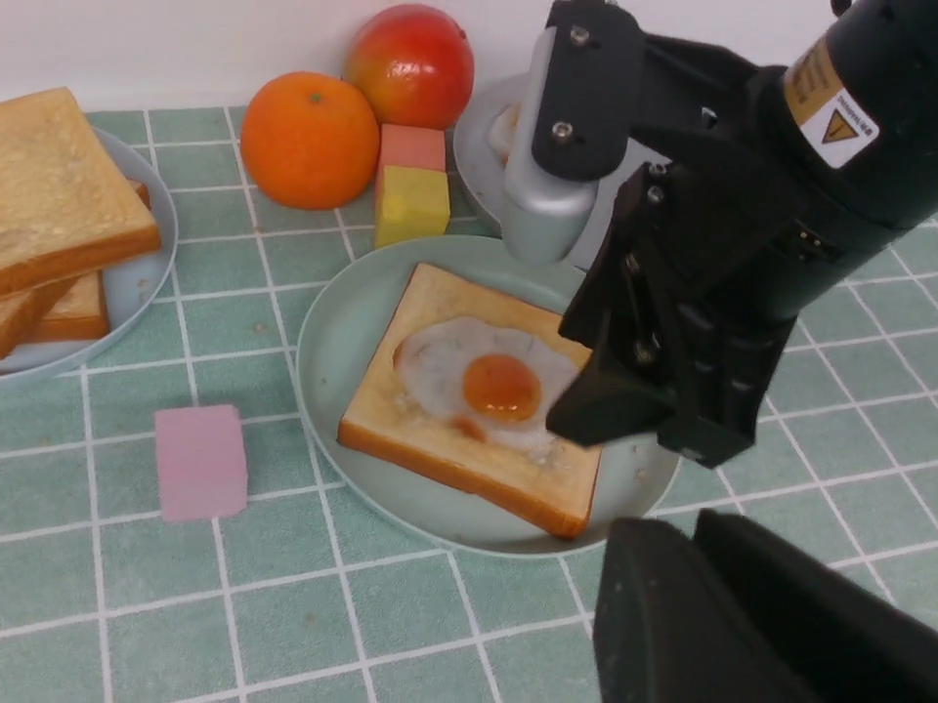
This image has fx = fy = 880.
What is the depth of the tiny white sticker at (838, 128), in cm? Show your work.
Physical size: about 1.4 cm
Endpoints: (820, 108), (859, 152)
Size in the image = sqrt((859 - 820)^2 + (152 - 108)^2) = 59 px
Distance = focal length * physical size / size in the image = 880 * 1.4 / 59 = 20.9 cm
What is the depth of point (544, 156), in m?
0.230
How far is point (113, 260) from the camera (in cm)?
40.2
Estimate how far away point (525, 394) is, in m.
0.413
